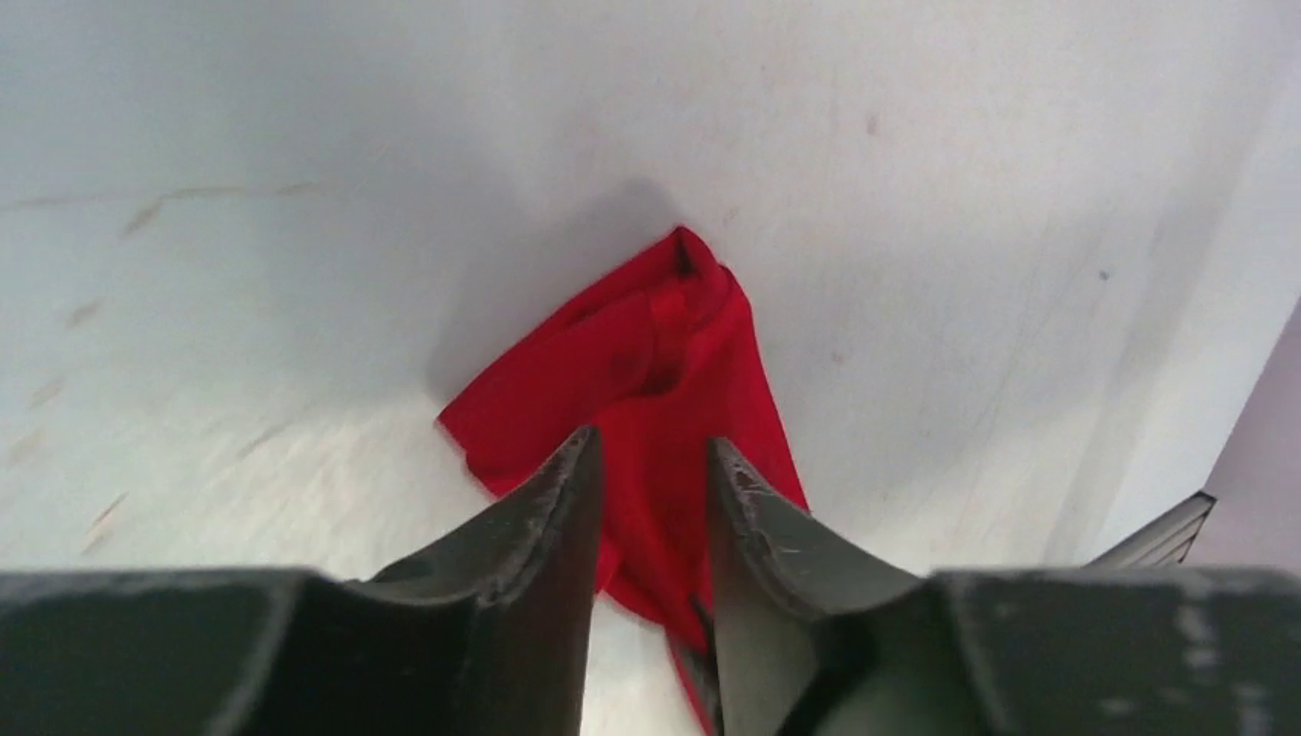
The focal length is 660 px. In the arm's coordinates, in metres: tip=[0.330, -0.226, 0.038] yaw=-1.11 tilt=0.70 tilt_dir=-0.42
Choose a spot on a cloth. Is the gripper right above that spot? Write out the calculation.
Cloth: at (638, 364)
Where the gripper would land: (601, 411)
Offset right in the picture ≈ 0.010 m
Offset up in the picture ≈ 0.011 m
Picture right, in the arm's axes = (cos(yaw), sin(yaw)) = (cos(-1.11), sin(-1.11)) = (0.445, -0.896)
Picture up, in the arm's axes = (-sin(yaw), cos(yaw)) = (0.896, 0.445)
Move = offset right · picture right + offset up · picture up = 0.010 · (0.445, -0.896) + 0.011 · (0.896, 0.445) = (0.014, -0.004) m
Goal = tip + move = (0.330, -0.226) + (0.014, -0.004) = (0.344, -0.230) m
Length of the move = √(0.014² + (-0.004)²) = 0.015 m
Lined up (within 0.02 m)? 0.015 < 0.02, so yes
